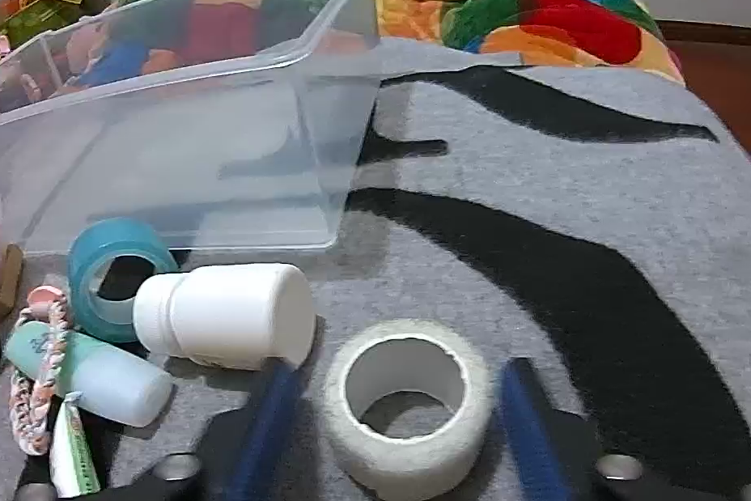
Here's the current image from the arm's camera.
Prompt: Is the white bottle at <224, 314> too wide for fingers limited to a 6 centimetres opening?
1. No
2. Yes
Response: 1

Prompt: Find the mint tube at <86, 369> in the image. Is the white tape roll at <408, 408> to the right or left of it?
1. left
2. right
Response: 2

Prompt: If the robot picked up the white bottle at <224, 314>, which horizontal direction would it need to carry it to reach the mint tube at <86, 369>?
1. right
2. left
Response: 2

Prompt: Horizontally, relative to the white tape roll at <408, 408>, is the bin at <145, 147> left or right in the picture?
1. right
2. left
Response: 2

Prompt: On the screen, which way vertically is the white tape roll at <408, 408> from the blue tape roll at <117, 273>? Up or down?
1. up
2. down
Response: 2

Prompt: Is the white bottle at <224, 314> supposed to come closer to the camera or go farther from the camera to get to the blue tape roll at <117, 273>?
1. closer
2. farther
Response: 2

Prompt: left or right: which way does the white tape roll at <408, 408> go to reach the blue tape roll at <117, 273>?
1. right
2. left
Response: 2

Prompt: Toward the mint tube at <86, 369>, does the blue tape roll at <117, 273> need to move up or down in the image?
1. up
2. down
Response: 2

